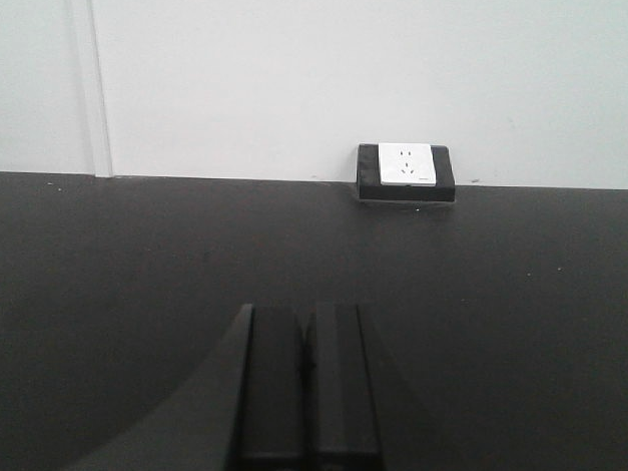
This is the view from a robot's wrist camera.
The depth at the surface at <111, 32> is 73 cm.
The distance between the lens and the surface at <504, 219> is 69 cm.
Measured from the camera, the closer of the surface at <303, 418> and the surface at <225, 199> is the surface at <303, 418>.
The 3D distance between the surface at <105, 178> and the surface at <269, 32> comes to 35 cm.
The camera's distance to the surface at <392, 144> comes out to 79 cm.
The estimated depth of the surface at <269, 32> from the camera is 73 cm.
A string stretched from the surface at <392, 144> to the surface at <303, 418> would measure 74 cm.
